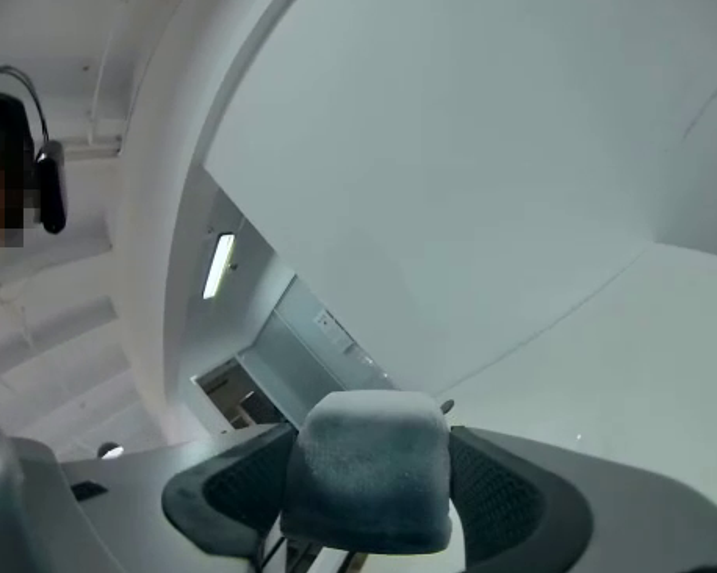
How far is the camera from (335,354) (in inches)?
157.87

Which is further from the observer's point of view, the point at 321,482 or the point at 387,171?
the point at 387,171

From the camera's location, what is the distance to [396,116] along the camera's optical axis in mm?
596

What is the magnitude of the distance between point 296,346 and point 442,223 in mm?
4225

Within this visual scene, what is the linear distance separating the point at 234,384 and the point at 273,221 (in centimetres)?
522.1

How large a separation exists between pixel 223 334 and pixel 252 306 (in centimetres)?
98.0

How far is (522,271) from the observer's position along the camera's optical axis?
551mm

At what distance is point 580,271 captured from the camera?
0.47 m

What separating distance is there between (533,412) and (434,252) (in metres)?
0.47

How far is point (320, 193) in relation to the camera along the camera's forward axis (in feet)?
2.51

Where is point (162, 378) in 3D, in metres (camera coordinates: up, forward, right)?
(-1.079, 2.377, -2.494)

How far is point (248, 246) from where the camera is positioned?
3351 mm

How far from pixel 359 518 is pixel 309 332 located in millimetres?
4203

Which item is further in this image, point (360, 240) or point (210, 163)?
point (210, 163)

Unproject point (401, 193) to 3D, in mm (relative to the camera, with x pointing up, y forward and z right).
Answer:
(266, 649, 119)

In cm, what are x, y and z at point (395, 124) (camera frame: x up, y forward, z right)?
(45.9, 60.4, 9.7)

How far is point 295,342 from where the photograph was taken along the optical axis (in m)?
4.35

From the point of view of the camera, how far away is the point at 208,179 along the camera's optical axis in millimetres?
1124

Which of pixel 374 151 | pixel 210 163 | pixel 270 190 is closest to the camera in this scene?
pixel 374 151

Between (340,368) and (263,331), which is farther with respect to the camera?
(263,331)

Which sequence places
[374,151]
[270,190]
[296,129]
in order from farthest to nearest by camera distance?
[270,190]
[296,129]
[374,151]

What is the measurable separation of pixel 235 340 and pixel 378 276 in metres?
4.95

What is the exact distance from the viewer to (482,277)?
60.4 centimetres
